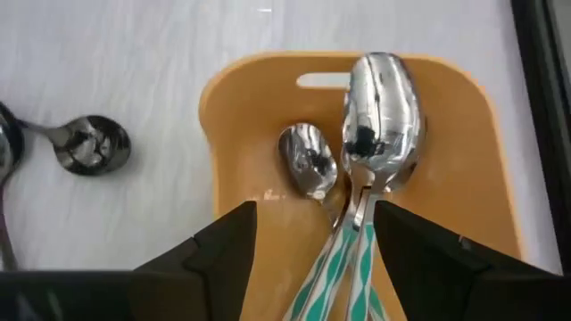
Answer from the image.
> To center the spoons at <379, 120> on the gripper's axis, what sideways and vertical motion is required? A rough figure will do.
3 centimeters to the right / 3 centimeters up.
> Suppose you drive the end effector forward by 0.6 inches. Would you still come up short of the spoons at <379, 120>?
Yep.
